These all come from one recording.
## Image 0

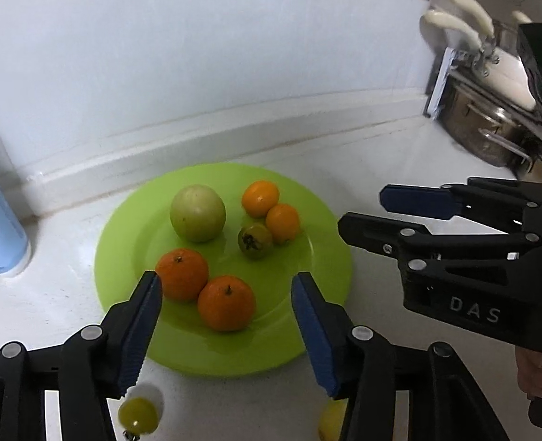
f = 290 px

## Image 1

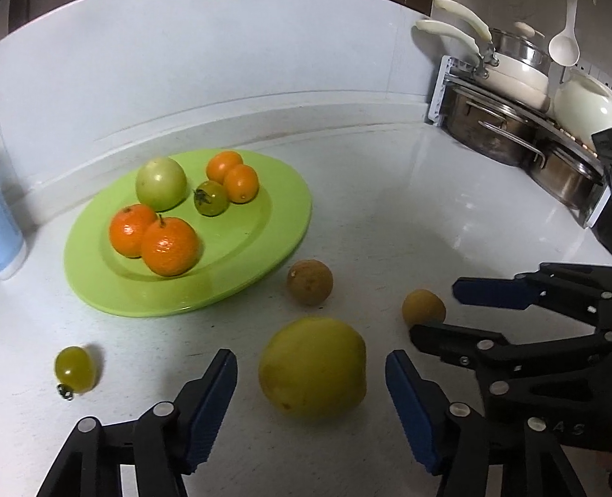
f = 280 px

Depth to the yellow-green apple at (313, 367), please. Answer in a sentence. The distance from the camera to the yellow-green apple at (313, 367) is 10.4 cm.
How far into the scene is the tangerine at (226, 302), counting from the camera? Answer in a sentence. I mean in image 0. Relative to the camera, the tangerine at (226, 302) sits at a depth of 18.7 cm.
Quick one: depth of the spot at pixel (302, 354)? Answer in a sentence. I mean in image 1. Looking through the camera, the spot at pixel (302, 354) is about 10.7 cm away.
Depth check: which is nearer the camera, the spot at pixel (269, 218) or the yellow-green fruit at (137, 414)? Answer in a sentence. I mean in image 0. Weighing the spot at pixel (269, 218) against the yellow-green fruit at (137, 414) for camera distance, the nearer is the yellow-green fruit at (137, 414).
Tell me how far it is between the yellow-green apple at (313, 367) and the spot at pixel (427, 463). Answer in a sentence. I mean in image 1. A string stretched from the yellow-green apple at (313, 367) to the spot at pixel (427, 463) would measure 5.8 cm.
